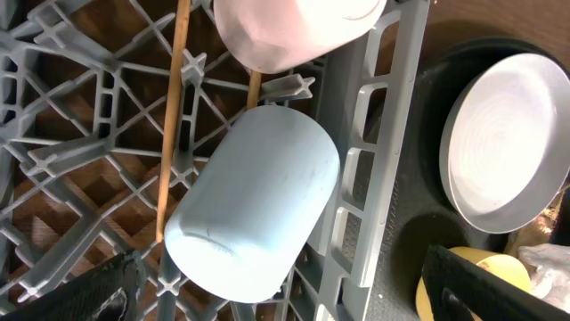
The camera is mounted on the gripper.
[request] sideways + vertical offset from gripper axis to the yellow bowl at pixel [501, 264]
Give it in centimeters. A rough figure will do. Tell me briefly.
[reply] You'd move 22 cm right and 15 cm down.
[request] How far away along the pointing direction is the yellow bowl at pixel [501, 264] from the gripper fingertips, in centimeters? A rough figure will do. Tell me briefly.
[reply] Roughly 14 cm ahead of the tips.
